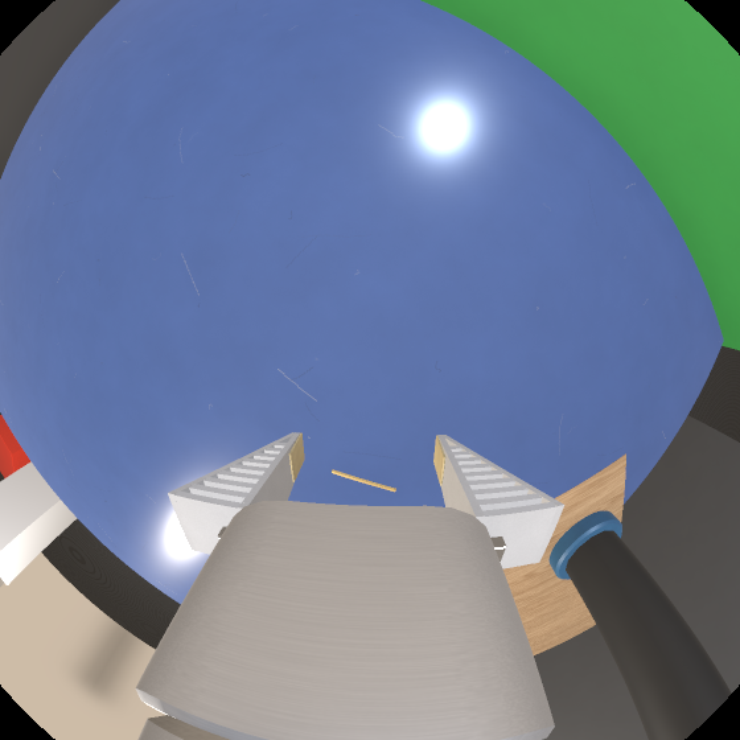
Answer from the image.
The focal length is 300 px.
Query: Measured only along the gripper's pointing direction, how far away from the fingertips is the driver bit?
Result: Around 4.0 centimeters.
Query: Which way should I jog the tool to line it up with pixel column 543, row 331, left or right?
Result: Right.
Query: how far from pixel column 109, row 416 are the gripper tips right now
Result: Around 25.3 centimeters.
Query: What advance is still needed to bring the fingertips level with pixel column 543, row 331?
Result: Around 4.8 centimeters.
